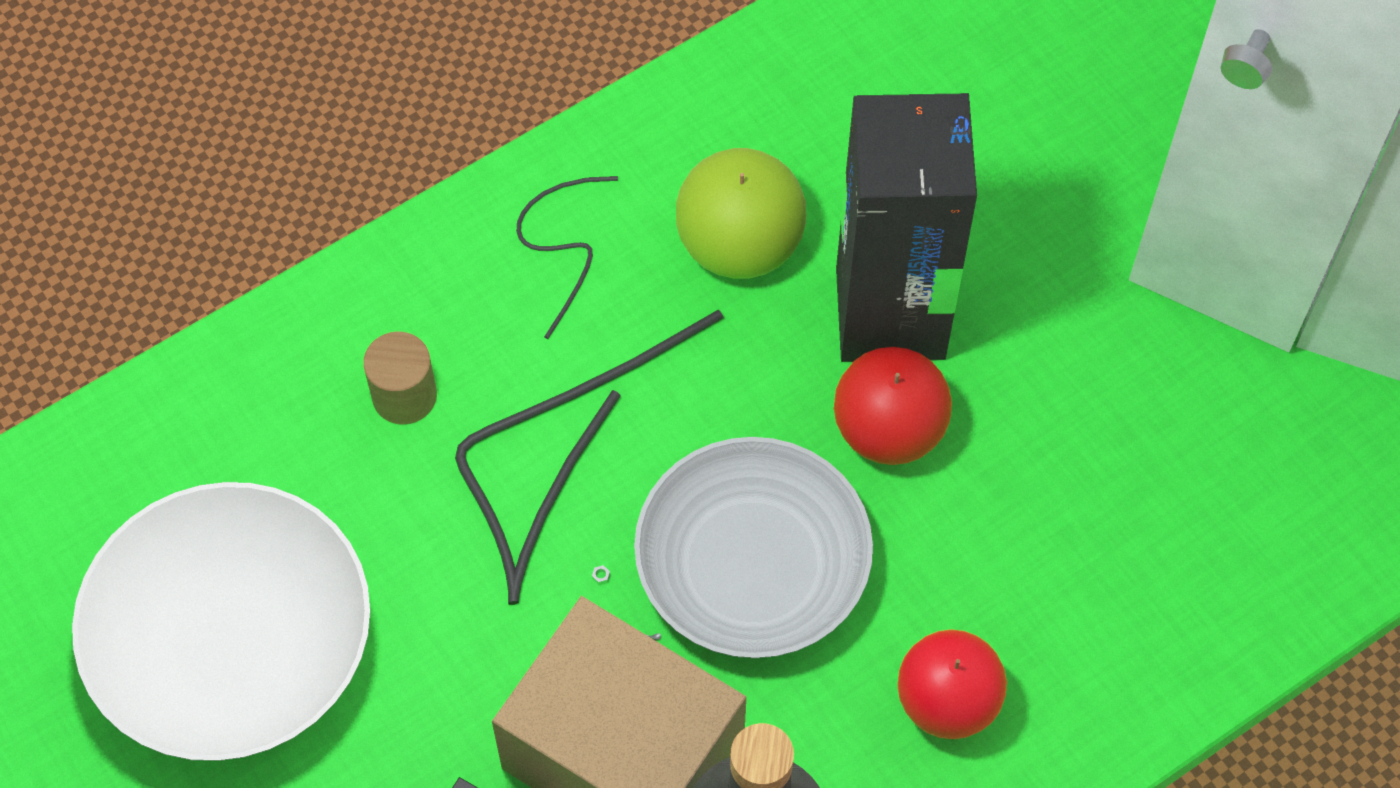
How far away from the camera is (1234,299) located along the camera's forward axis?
5.453 ft

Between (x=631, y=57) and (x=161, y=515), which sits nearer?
(x=161, y=515)

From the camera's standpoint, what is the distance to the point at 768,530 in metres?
1.628

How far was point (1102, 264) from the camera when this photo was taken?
5.623 ft

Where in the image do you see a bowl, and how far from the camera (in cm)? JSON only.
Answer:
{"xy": [753, 547], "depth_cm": 162.3}

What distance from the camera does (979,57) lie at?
178.2 cm

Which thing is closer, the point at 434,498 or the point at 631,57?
the point at 434,498

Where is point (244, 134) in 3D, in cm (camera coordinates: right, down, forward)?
(-47.4, -27.0, 275.1)

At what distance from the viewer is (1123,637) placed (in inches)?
63.08

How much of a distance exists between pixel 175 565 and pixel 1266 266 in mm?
688

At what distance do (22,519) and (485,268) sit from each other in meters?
0.331

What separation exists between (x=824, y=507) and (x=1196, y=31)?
0.441 m

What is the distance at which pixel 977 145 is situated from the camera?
5.750 feet

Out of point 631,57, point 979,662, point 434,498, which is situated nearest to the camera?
point 979,662

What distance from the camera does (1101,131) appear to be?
175.7cm

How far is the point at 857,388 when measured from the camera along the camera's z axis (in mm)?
1607

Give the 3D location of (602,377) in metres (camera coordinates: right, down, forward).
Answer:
(-0.062, -0.010, 1.670)

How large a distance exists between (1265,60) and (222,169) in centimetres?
154.7
